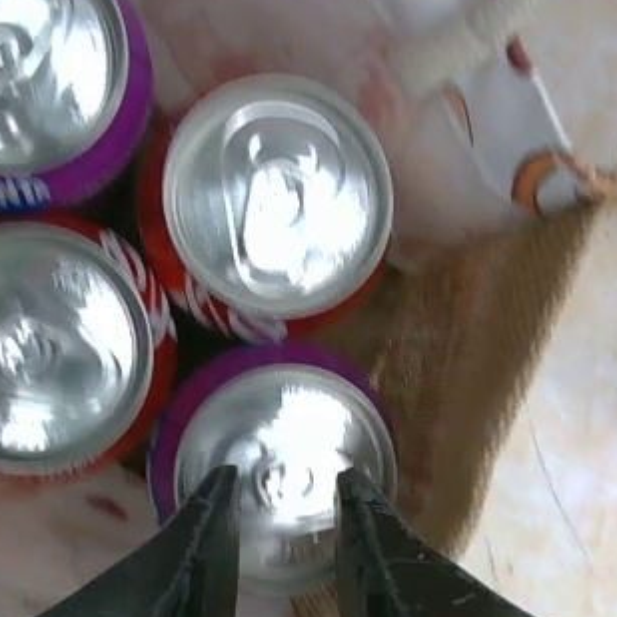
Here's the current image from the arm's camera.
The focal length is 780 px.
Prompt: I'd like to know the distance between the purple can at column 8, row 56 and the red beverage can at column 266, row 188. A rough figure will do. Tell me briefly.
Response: About 6 centimeters.

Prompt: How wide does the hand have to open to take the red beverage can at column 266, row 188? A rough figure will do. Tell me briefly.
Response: That'd be about 6 centimeters.

